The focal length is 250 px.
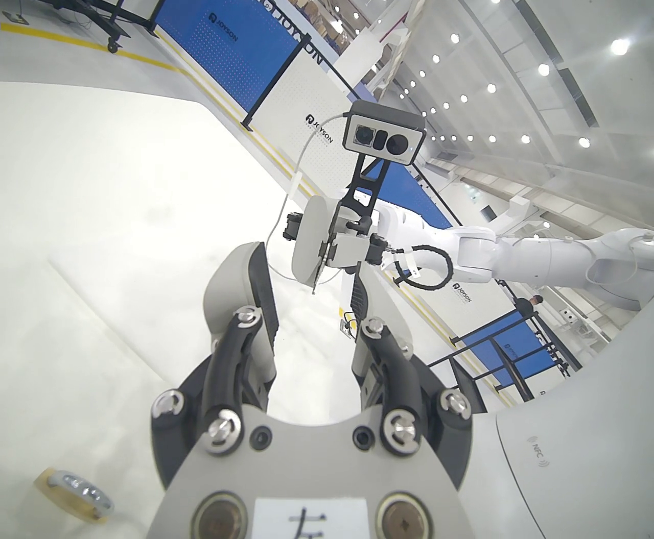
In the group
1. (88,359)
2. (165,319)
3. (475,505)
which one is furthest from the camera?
(475,505)

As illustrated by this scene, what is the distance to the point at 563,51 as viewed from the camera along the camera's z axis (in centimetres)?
335.2

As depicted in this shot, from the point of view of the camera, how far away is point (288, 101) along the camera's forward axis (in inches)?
103.50

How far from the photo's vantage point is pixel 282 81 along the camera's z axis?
254.1 cm

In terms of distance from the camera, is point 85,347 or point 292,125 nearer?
point 85,347

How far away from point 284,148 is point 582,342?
5639 mm

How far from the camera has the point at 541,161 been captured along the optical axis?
5.671m

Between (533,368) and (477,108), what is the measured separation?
631.0 cm

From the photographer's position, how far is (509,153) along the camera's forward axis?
6.365m

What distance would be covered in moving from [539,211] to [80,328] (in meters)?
8.084

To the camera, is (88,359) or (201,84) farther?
(201,84)

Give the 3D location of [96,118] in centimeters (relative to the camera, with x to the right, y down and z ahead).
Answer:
(-31.5, -21.5, 32.1)

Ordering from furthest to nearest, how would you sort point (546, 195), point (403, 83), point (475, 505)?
point (403, 83)
point (546, 195)
point (475, 505)

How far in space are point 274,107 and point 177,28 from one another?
1301mm

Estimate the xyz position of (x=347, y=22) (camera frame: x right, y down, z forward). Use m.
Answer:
(0.724, -6.184, 5.733)

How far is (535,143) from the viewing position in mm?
5403

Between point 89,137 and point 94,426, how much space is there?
345mm

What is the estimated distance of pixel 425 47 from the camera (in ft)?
19.248

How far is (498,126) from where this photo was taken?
594.2 centimetres

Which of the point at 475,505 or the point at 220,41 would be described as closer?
the point at 475,505

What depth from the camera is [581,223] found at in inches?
183.74

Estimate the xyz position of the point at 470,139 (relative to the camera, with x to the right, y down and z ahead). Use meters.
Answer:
(4.454, -3.814, 6.889)

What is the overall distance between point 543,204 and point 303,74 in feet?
21.142
